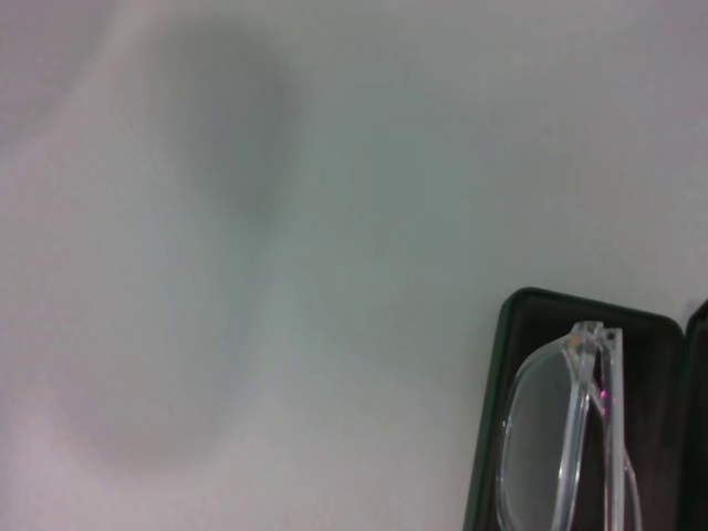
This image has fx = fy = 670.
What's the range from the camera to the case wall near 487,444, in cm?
24.0 cm
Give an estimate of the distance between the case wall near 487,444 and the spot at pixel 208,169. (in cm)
15.3 cm
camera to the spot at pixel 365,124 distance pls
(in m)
0.284 m
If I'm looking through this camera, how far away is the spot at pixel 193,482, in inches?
9.5 in
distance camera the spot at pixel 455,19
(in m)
0.300 m
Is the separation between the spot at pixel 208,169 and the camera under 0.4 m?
Yes
